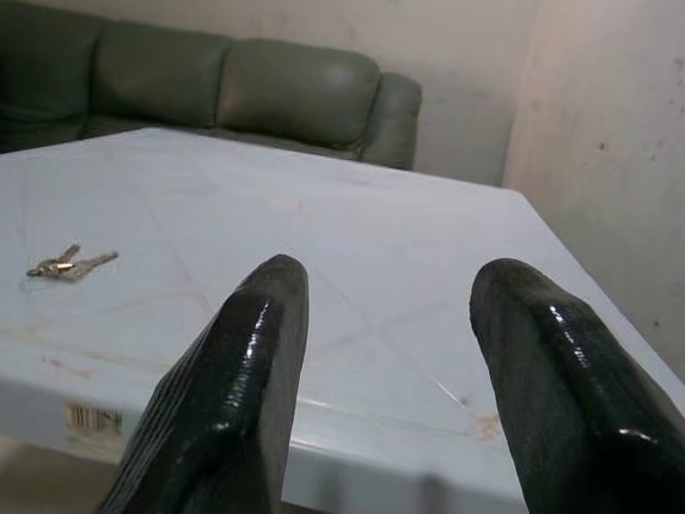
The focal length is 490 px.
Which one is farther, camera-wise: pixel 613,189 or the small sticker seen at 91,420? pixel 613,189
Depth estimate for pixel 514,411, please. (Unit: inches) 3.1 inches
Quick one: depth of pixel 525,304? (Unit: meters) 0.078 meters
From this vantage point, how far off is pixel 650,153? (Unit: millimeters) 759 millimeters
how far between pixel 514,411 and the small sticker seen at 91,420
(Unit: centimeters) 23.8 centimeters
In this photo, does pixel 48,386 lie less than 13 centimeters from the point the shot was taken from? nope
